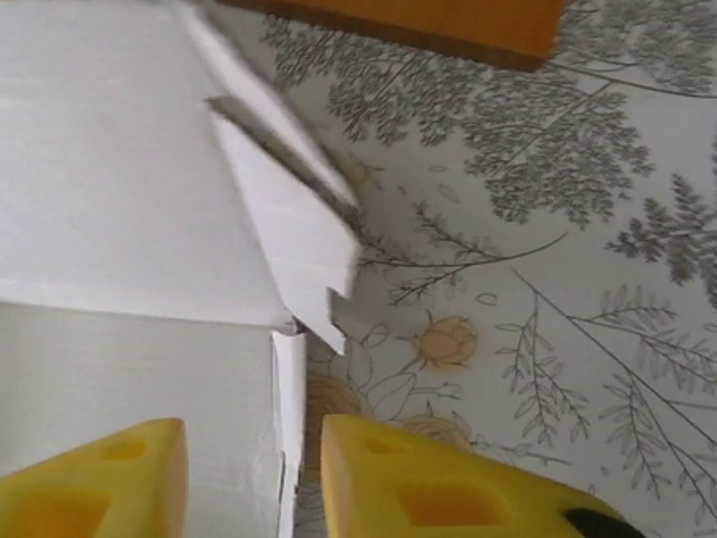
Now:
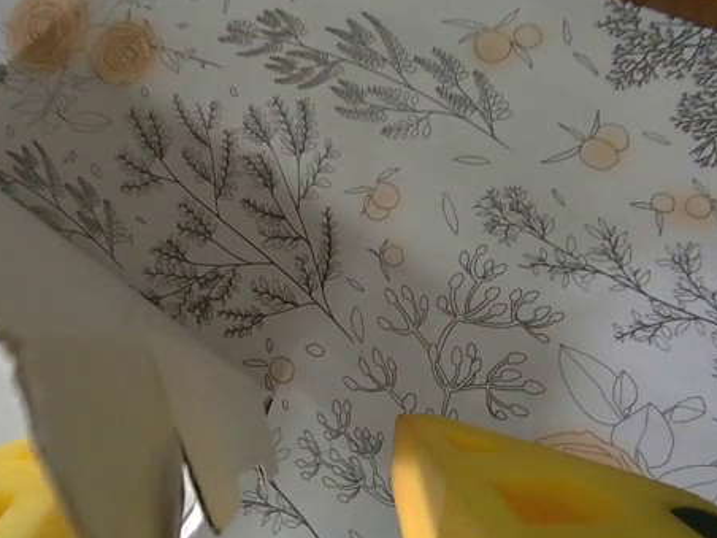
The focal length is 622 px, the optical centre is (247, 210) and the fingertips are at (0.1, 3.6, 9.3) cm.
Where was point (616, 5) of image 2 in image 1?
[271, 21]
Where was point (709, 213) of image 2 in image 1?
[365, 177]
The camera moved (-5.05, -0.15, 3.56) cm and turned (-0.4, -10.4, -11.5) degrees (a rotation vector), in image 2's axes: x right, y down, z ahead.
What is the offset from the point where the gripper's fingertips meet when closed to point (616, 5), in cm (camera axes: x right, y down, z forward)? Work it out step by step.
In image 1: (271, 21)
Lens distortion: small
Corrected for the turn = (271, 21) rotated by (0.4, 10.4, 11.5) degrees = (425, 31)
Parallax in x = 425 - 616 = -191 px
Pixels from centre = 425 - 247 = 178 px
Depth = (focal length × move right - pixels from centre × move ahead) / parallax = (622 × (-5.05) - 178 × 3.56) / (-191) = (-3141.1 - 633.68) / (-191) = -3774.78 / (-191) = 19.8 cm
Right of the camera ≈ 12.0 cm
Down from the camera ≈ -6.6 cm
From the fingertips = (right, down, depth) - fingertips = (12.0, -6.6, 19.8) - (0.1, 3.6, 9.3) = (11.9, -10.2, 10.5) cm
Would the fingertips close on that exact spot? no
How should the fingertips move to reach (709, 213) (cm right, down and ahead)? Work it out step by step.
In image 1: (365, 177)
Lens distortion: small
Corrected for the turn = (365, 177) rotated by (0.4, 10.4, 11.5) degrees = (492, 208)
Parallax in x = 492 - 709 = -217 px
Pixels from centre = 492 - 247 = 245 px
Depth = (focal length × move right - pixels from centre × move ahead) / parallax = (622 × (-5.05) - 245 × 3.56) / (-217) = (-3141.1 - 872.2) / (-217) = -4013.3 / (-217) = 18.5 cm
Right of the camera ≈ 14.0 cm
Down from the camera ≈ 0.1 cm
From the fingertips = (right, down, depth) - fingertips = (14.0, 0.1, 18.5) - (0.1, 3.6, 9.3) = (13.9, -3.5, 9.2) cm
Would the fingertips close on that exact spot? no
